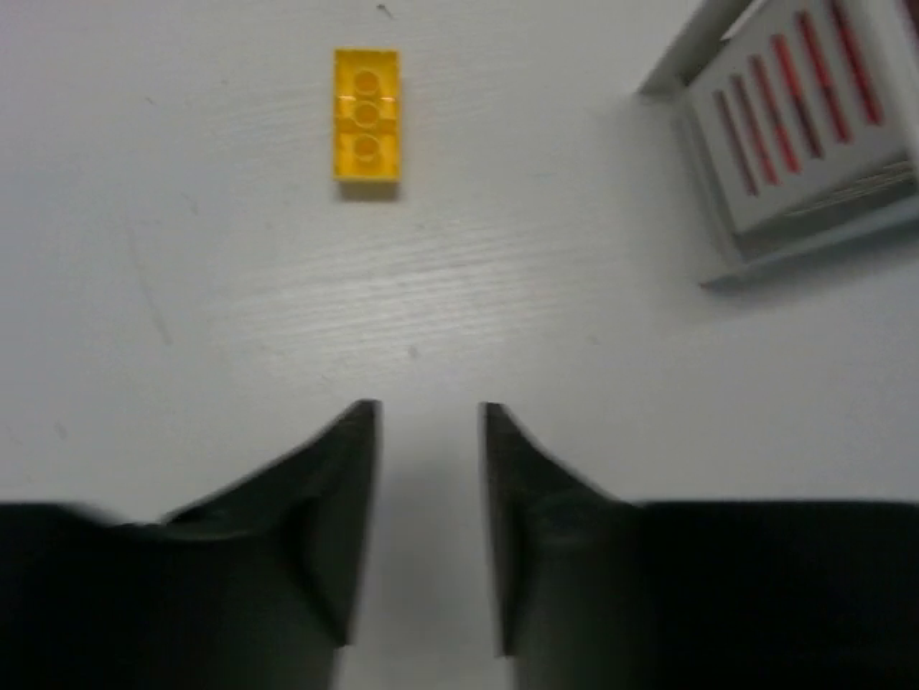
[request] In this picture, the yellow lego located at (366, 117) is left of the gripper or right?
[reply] Confirmed: left.
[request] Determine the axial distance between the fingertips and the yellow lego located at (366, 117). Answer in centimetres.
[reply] 16.6 centimetres forward.
